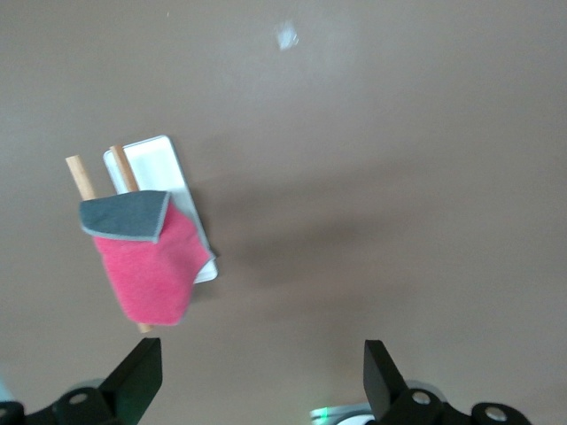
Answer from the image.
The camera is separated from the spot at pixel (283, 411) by 64.9cm.
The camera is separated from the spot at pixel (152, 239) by 42.8cm.
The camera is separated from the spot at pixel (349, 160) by 50.1cm.
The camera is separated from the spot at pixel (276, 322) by 59.0cm.
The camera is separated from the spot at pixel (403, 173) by 50.3cm.
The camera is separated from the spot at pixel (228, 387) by 63.8cm.
